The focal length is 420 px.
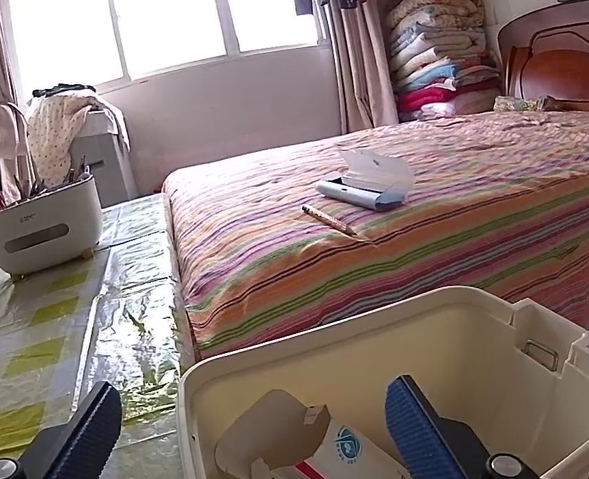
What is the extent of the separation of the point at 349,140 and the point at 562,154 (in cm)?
78.5

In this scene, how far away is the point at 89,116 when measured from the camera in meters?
2.035

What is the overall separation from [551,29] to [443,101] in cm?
86.6

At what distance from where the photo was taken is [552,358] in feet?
0.711

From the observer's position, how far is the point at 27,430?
20.8cm

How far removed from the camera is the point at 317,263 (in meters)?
0.428

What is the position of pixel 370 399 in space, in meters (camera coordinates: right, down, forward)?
(0.053, 0.107, 0.269)

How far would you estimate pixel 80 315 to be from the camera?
38.1cm

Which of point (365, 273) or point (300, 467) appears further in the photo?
point (365, 273)

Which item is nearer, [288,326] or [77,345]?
[77,345]

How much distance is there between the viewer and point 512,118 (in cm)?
162.4

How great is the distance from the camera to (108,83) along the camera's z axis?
2.512 m

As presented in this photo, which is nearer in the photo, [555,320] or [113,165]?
[555,320]

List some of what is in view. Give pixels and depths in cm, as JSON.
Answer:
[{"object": "opened white cardboard box", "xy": [322, 464], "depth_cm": 21.5}, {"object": "bed", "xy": [493, 217], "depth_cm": 49.8}]

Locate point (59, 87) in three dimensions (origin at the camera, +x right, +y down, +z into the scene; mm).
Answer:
(-1317, -903, 2036)

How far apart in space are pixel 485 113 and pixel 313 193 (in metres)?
1.749

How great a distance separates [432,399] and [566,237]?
16.30 inches

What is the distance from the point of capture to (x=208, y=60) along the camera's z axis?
2.723m
